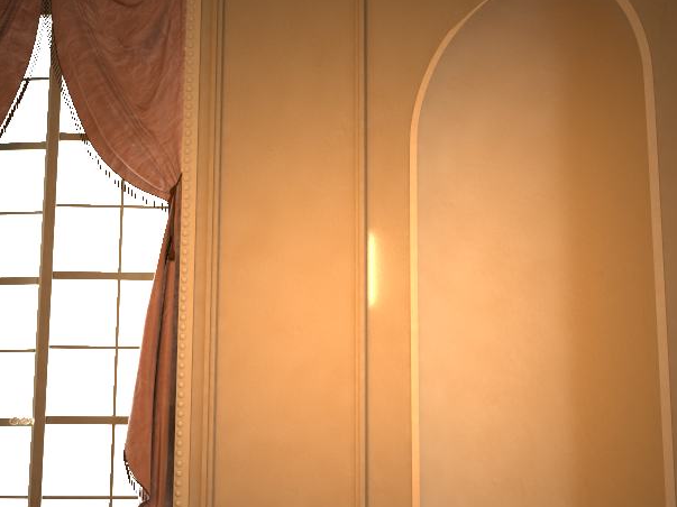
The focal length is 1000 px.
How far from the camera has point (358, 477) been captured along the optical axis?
354 centimetres

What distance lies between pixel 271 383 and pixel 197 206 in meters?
0.81

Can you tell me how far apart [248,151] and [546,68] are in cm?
121

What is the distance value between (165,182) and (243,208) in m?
0.38

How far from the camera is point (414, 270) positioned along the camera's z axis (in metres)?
3.59

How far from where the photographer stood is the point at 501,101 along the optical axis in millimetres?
3860

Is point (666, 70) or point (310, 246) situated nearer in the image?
point (666, 70)

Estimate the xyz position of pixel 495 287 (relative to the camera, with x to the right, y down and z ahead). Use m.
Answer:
(0.59, 0.13, 3.74)

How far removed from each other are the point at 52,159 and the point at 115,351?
89 cm

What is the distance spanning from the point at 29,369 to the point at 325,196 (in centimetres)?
154

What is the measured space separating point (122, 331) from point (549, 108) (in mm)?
1985

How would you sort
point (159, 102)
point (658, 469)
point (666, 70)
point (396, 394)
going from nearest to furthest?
point (666, 70) → point (658, 469) → point (396, 394) → point (159, 102)

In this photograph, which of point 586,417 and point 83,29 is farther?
point 83,29

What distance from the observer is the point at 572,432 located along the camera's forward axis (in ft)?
11.7

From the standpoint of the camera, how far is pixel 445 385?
3.58m

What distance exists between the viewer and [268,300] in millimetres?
3892

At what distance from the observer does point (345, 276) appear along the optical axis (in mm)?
3757

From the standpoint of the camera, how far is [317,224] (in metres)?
3.86

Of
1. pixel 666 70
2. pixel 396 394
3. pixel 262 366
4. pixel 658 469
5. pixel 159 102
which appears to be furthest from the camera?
pixel 159 102

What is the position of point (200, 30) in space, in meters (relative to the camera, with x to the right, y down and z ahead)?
(-0.58, -0.93, 4.28)

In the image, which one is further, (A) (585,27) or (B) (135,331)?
(B) (135,331)

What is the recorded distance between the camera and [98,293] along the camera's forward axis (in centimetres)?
429

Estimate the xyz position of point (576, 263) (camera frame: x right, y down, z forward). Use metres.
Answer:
(0.88, 0.04, 3.69)
